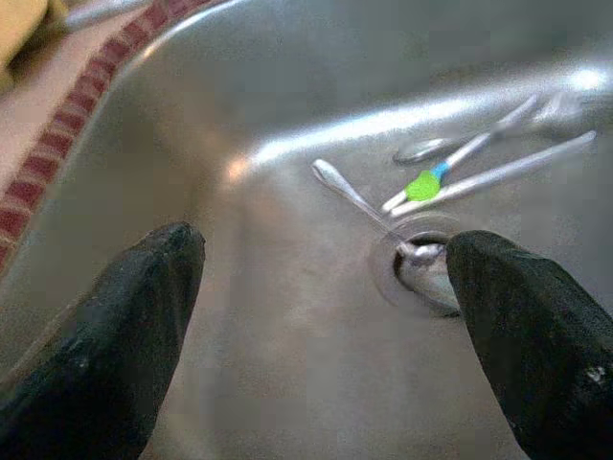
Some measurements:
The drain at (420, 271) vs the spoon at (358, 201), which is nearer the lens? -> the drain
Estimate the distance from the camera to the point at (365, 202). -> around 32.6 cm
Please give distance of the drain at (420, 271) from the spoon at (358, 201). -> around 8.4 cm
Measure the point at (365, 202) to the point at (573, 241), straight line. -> around 15.1 cm
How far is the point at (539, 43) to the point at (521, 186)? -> around 10.2 cm
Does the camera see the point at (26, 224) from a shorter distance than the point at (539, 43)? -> yes
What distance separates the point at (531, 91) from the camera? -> around 30.0 cm
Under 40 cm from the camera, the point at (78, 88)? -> yes
